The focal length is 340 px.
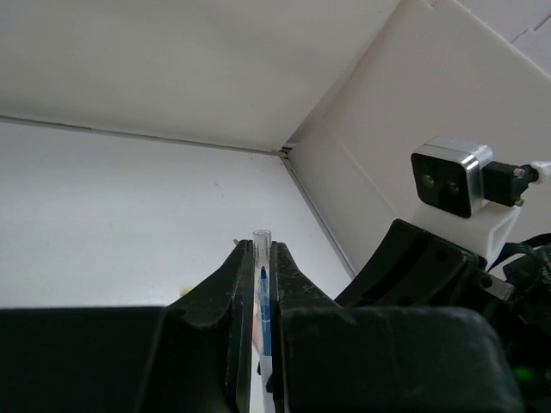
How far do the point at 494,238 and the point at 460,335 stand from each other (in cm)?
19.5

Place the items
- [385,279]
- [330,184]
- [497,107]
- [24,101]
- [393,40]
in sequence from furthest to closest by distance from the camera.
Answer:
[330,184], [393,40], [497,107], [24,101], [385,279]

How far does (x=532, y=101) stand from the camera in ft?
1.978

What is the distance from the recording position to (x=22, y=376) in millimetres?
30

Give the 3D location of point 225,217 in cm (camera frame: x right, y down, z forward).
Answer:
(-10.8, 1.2, 69.2)

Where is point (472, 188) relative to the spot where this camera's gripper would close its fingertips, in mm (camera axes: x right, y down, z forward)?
(117, -30, 42)

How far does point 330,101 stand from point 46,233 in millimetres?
754

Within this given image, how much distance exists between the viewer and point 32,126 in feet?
1.841

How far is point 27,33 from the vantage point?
480 mm

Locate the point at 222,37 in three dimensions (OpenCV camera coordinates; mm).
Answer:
(-102, -319, 613)

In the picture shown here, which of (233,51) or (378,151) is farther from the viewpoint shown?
(378,151)

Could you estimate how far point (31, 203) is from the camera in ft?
1.577

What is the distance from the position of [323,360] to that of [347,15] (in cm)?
79.4

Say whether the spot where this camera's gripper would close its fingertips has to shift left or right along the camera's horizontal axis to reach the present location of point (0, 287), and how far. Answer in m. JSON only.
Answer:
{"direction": "left", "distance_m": 0.326}

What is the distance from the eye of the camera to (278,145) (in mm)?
962

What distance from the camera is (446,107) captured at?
28.11 inches

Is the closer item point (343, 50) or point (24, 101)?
point (24, 101)

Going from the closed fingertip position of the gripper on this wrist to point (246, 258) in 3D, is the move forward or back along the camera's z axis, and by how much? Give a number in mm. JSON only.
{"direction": "back", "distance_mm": 31}

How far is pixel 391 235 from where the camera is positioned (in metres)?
0.212

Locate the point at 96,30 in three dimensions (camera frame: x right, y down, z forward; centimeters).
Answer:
(-27.9, -27.9, 51.4)

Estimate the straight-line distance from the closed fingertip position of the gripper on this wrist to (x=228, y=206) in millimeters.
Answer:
576

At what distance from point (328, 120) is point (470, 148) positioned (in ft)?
2.634

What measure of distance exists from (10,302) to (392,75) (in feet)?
2.747

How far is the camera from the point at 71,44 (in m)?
0.515

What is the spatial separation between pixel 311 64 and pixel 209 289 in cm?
76.5

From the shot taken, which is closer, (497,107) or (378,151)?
(497,107)

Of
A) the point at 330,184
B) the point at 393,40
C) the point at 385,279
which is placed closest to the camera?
the point at 385,279
